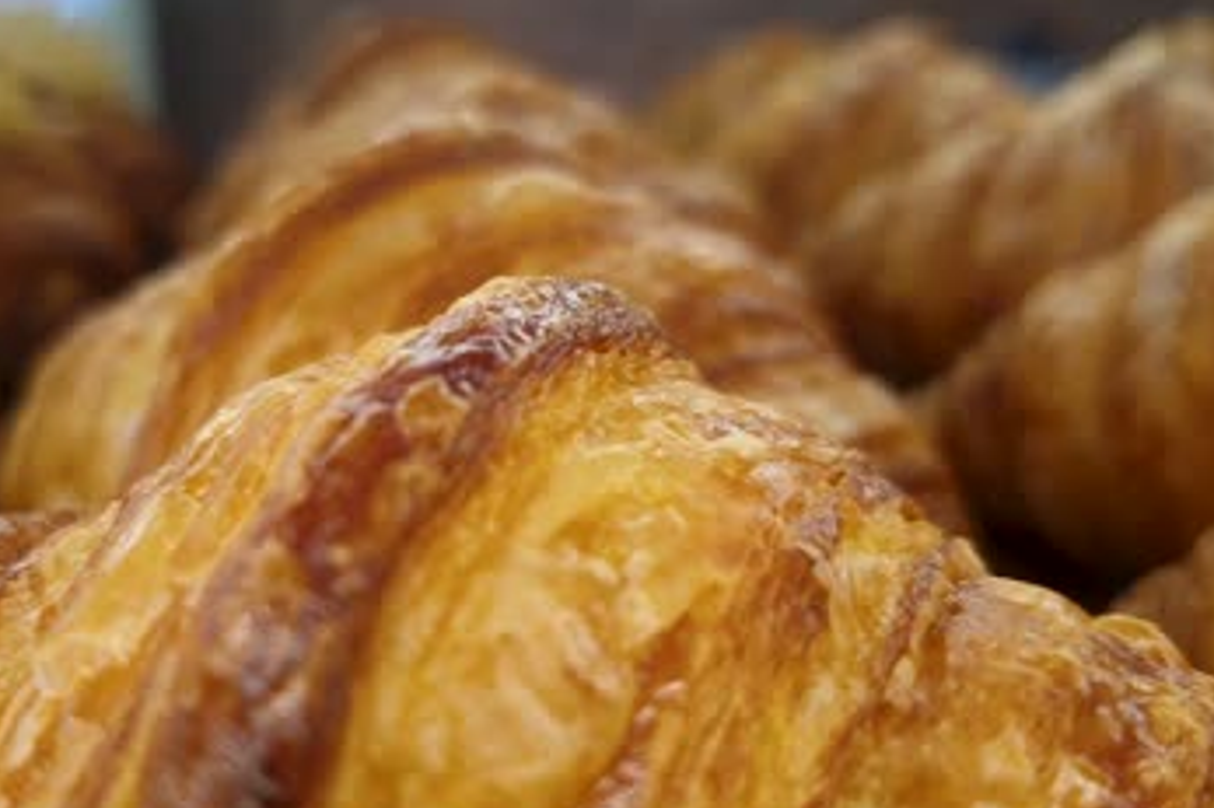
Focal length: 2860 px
Does the croissant near (414, 253) lie beyond 0.2 metres of the camera?
1) No
2) Yes
2
depth of the spot at pixel (981, 208)
1) 0.50 metres
2) 0.89 metres
1
Camera distance of the spot at pixel (655, 575)?
1) 0.13 metres
2) 0.27 metres
3) 0.19 metres
2
